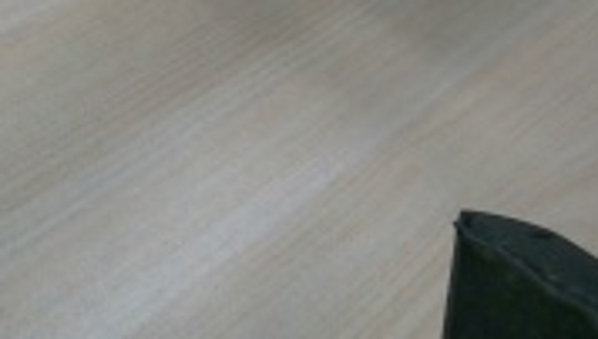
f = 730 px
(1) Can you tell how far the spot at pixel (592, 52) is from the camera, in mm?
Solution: roughly 231 millimeters
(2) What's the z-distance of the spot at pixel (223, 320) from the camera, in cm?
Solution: roughly 14.4 centimeters
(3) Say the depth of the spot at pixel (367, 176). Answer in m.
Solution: roughly 0.178 meters
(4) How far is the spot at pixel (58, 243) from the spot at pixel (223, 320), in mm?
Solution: roughly 37 millimeters
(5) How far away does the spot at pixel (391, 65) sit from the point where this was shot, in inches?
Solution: roughly 8.0 inches
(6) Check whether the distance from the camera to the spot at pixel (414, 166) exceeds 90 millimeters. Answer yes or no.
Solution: yes
